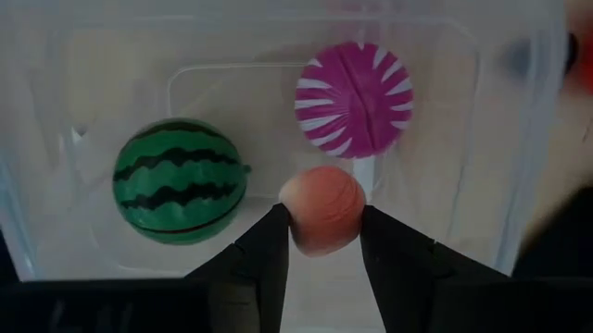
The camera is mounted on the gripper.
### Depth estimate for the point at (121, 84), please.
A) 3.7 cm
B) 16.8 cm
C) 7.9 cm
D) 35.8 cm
B

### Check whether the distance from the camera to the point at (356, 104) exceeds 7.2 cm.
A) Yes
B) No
A

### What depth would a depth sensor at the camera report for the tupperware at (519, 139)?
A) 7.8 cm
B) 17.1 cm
B

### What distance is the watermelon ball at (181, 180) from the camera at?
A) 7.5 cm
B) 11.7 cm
B

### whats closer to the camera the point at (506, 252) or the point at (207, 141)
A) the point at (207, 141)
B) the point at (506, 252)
A

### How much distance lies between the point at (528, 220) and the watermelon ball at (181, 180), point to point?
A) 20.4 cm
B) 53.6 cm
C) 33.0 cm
A

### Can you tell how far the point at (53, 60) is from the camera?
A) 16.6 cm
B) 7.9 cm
A

